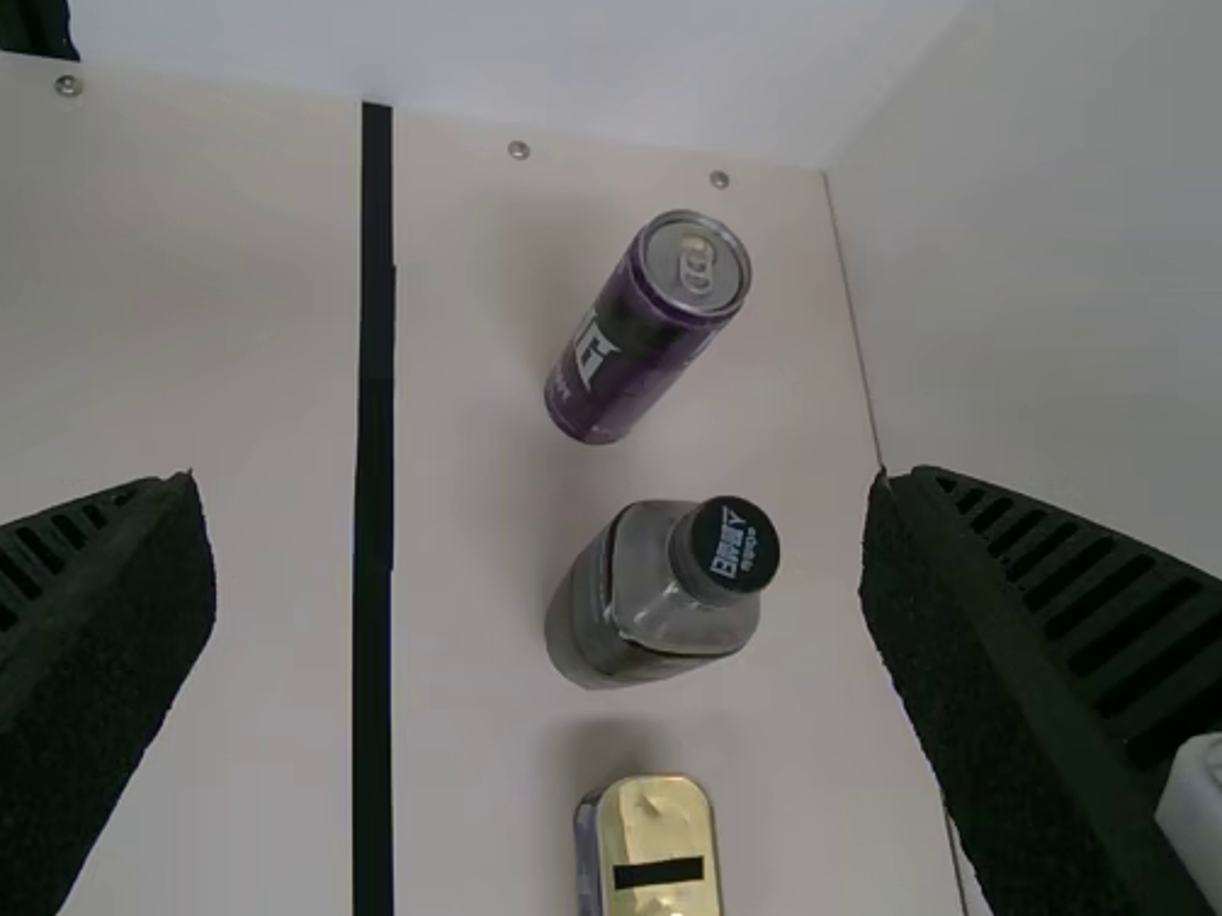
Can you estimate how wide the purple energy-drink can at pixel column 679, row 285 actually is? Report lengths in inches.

2.1 in

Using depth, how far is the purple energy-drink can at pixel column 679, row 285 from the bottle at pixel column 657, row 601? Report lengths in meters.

0.137 m

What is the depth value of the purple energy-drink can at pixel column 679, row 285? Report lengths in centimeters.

41.8 cm

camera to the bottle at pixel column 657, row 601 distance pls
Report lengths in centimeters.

37.9 cm

